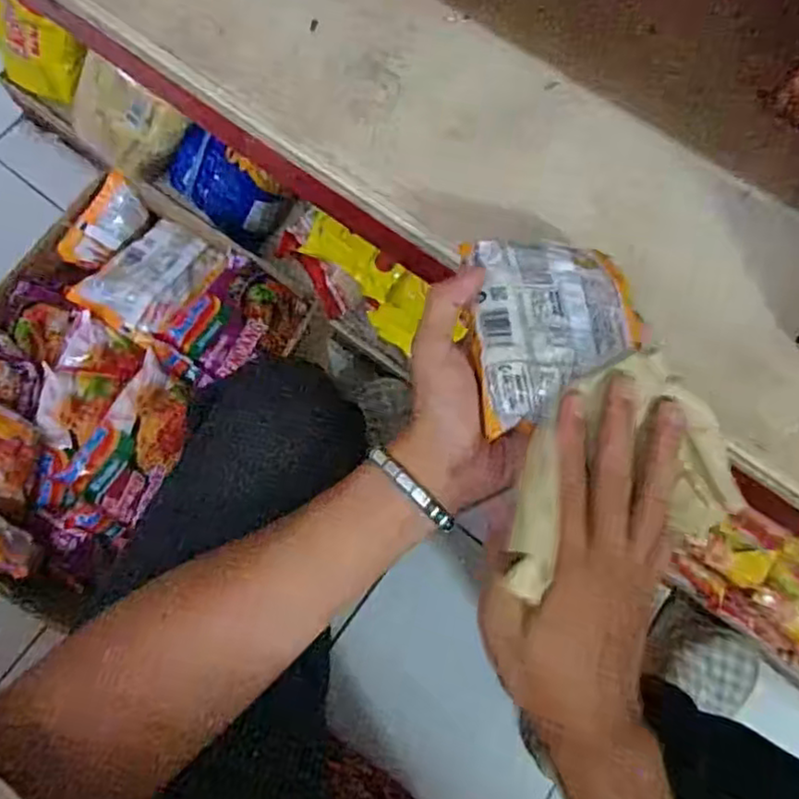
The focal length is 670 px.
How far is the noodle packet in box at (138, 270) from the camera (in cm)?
66.3
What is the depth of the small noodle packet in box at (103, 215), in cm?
68.2
